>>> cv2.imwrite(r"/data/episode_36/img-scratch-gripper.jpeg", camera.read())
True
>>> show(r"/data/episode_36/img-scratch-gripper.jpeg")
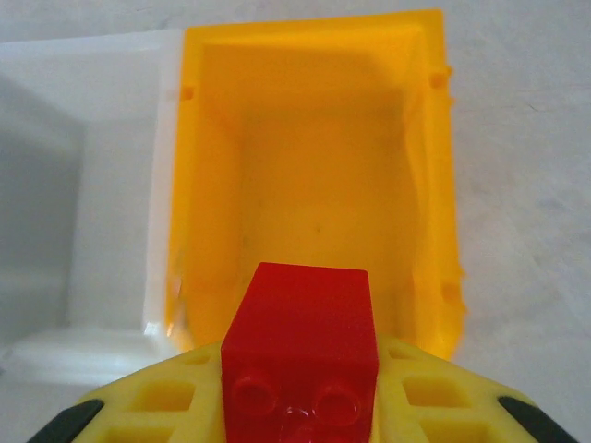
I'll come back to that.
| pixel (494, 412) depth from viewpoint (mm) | 58 |
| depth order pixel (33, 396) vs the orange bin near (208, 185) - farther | pixel (33, 396) |
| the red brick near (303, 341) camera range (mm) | 71 |
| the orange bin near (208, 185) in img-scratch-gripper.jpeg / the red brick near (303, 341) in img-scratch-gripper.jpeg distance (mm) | 123 |
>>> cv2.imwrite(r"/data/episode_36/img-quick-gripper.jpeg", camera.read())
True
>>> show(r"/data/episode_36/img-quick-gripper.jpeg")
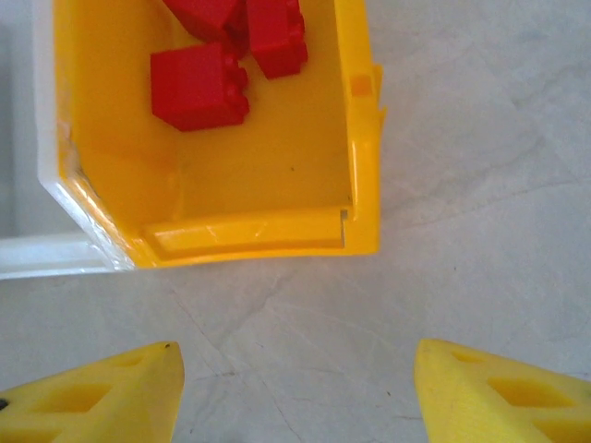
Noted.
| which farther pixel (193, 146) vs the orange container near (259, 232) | pixel (193, 146) |
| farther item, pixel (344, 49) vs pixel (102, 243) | pixel (102, 243) |
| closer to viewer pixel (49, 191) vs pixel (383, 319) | pixel (49, 191) |
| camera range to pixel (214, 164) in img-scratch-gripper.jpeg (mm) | 187 |
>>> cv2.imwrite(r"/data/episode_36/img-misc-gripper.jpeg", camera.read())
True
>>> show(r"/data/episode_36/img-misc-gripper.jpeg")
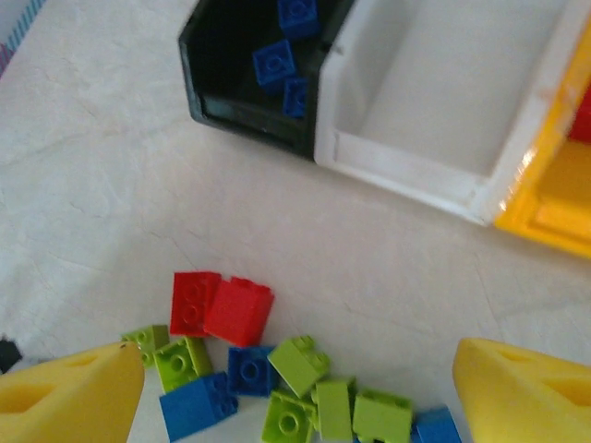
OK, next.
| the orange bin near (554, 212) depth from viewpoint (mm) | 191 |
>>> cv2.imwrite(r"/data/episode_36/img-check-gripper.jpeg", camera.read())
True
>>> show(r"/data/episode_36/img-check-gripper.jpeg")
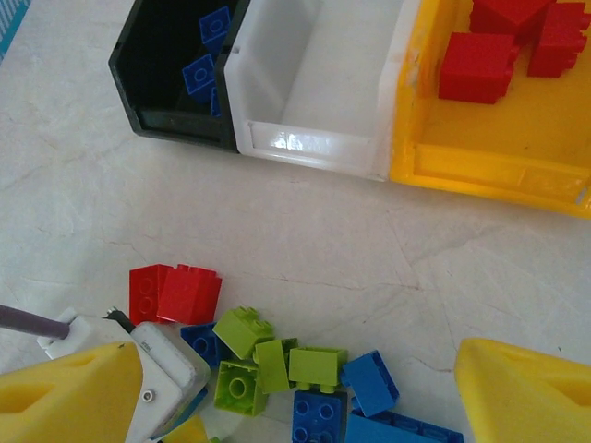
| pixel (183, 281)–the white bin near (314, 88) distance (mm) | 194 |
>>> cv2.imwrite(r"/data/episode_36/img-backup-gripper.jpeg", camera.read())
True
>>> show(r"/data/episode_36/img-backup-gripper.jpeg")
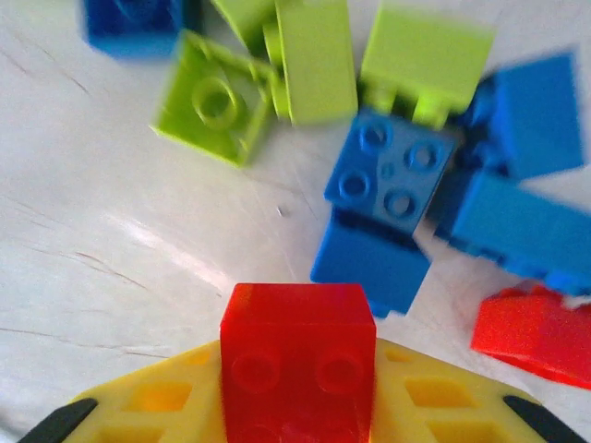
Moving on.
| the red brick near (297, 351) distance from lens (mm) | 73 |
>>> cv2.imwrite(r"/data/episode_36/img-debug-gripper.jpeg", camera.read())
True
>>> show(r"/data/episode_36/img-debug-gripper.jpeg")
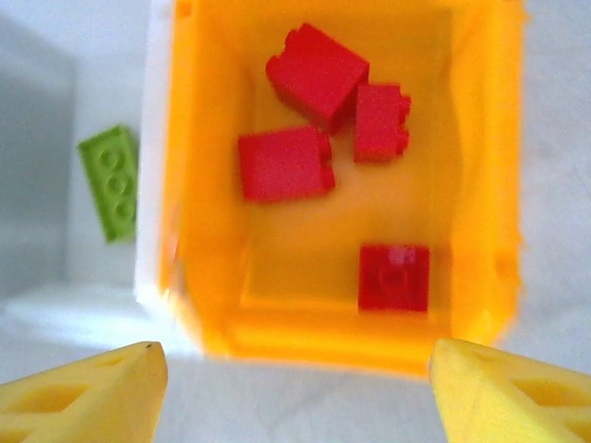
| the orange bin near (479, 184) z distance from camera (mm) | 129 |
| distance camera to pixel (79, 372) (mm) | 73 |
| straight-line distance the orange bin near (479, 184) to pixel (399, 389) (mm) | 121 |
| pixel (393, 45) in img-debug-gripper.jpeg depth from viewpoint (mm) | 192 |
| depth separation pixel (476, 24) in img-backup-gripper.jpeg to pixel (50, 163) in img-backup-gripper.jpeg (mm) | 23 |
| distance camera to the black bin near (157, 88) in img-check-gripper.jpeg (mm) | 338 |
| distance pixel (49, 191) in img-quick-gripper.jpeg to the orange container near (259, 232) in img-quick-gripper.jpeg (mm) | 86 |
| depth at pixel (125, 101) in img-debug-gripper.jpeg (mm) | 222 |
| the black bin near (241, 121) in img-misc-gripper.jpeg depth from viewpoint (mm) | 285 |
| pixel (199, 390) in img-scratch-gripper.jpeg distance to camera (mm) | 67 |
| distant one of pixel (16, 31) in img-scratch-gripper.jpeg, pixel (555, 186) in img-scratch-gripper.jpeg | pixel (16, 31) in img-scratch-gripper.jpeg |
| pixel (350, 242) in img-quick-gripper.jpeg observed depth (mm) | 157 |
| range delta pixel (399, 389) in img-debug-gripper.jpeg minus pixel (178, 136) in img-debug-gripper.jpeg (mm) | 60 |
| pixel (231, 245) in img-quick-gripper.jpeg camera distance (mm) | 169 |
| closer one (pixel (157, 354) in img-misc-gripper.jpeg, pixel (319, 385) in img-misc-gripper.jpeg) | pixel (319, 385) in img-misc-gripper.jpeg |
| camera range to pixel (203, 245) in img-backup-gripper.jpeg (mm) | 144 |
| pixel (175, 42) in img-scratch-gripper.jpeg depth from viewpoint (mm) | 174 |
